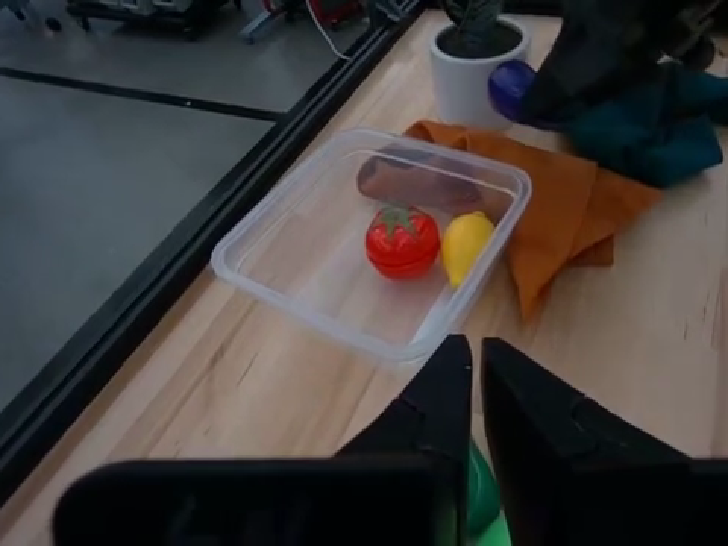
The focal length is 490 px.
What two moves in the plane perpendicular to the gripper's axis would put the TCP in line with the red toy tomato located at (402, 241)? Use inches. Left by 1.2 inches / down by 1.4 inches
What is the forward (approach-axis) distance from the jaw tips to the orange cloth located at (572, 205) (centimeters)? 23.9 centimeters
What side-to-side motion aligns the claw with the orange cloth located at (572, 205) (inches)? Right by 3.4 inches
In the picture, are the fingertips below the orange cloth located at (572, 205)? Yes
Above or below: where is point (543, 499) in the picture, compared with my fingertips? Below
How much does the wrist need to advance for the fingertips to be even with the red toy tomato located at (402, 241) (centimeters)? 23.0 centimeters
